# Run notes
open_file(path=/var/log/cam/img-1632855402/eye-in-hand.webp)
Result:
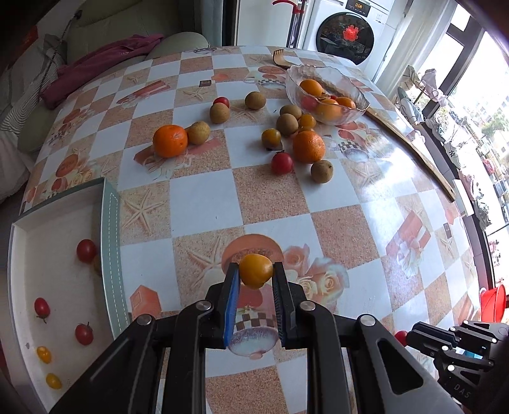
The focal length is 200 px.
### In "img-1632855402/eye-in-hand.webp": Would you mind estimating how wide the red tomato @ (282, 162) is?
About 23 mm.

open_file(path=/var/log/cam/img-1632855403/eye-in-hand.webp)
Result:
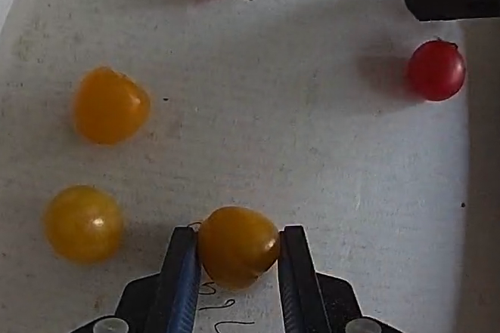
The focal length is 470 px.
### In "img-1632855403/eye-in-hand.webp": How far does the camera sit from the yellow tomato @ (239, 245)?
Roughly 112 mm.

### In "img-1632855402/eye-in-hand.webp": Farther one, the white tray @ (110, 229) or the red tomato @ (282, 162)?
The red tomato, I'd say.

